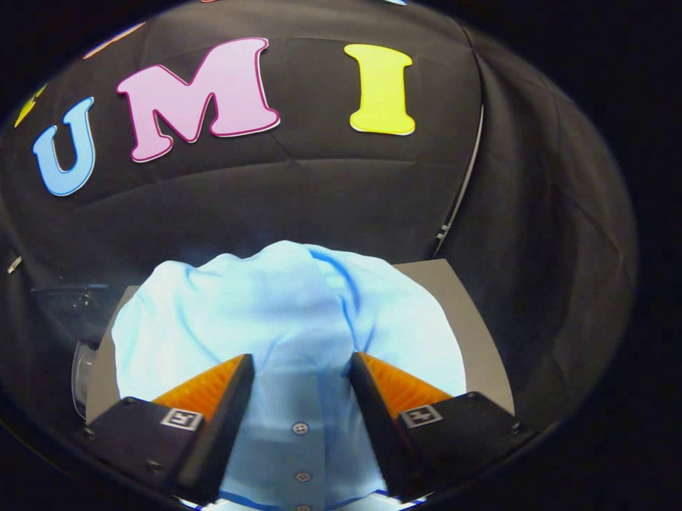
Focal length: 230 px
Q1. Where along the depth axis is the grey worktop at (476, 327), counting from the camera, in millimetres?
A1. 177

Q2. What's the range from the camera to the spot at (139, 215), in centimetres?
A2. 42.1

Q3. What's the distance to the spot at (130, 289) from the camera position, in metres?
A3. 0.197

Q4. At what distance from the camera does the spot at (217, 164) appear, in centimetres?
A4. 41.6

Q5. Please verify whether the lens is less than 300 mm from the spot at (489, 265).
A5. No

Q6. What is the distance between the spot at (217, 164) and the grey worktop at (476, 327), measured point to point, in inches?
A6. 21.5

